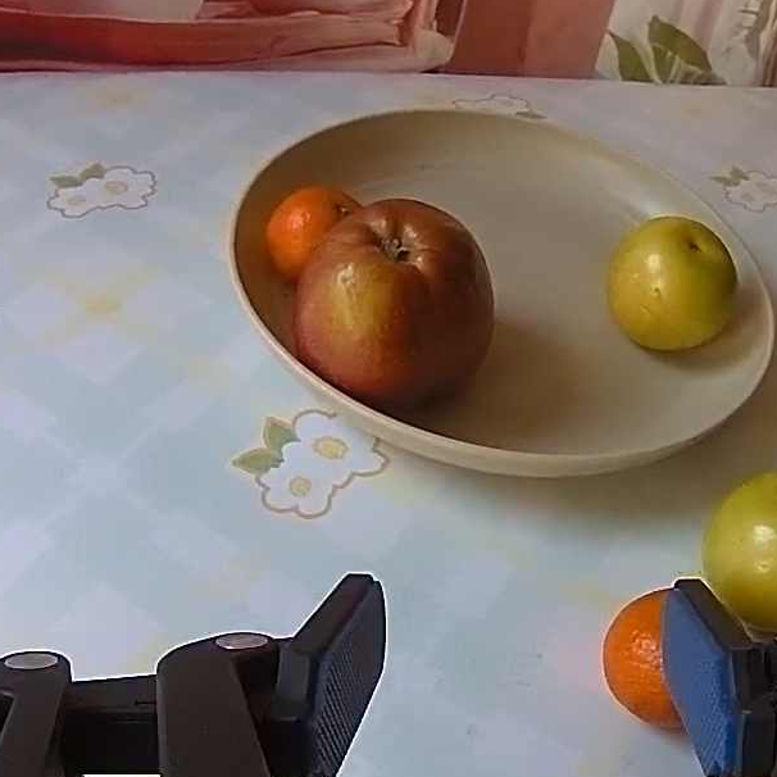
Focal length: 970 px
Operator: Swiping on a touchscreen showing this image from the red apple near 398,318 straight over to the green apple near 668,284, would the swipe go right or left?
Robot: right
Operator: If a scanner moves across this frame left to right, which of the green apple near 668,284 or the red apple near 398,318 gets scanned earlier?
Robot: the red apple
